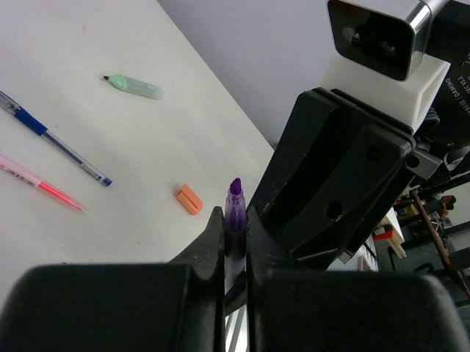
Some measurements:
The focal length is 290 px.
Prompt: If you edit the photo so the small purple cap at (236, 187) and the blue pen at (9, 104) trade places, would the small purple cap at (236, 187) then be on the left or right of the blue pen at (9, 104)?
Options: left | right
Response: left

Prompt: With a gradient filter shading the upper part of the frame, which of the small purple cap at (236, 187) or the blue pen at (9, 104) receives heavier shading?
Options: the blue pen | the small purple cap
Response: the blue pen

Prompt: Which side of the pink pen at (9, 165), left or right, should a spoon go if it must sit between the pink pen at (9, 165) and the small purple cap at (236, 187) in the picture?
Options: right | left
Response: right

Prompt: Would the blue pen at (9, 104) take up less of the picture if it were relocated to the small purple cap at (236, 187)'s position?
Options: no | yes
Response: no

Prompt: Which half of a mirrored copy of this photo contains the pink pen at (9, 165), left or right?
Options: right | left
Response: right

